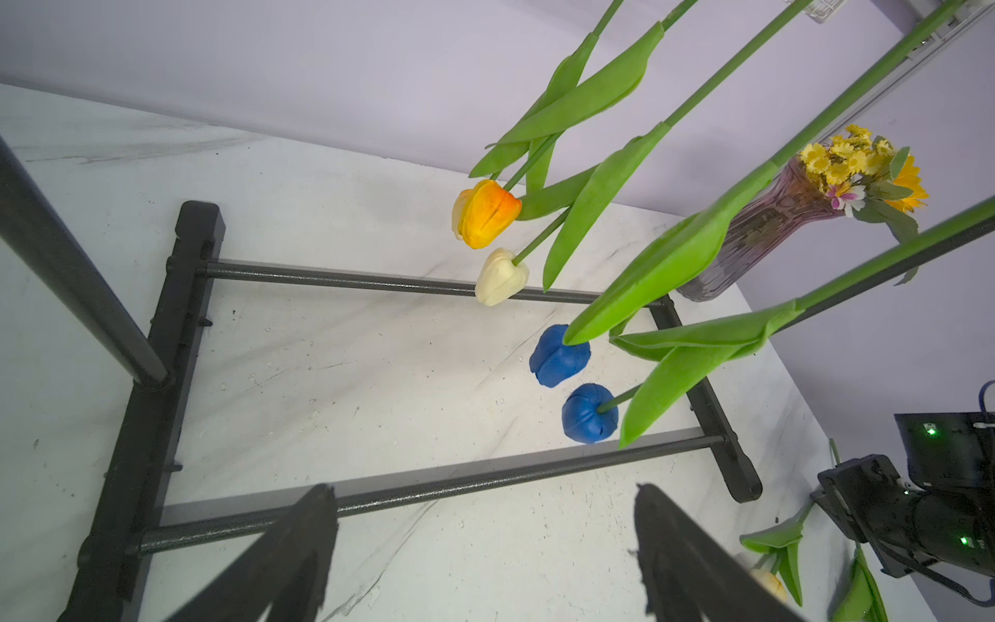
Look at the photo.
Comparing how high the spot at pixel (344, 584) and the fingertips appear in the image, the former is lower.
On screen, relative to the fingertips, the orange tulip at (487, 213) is higher.
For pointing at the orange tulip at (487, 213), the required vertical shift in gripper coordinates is up.
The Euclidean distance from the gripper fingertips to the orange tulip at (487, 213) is 160 mm.
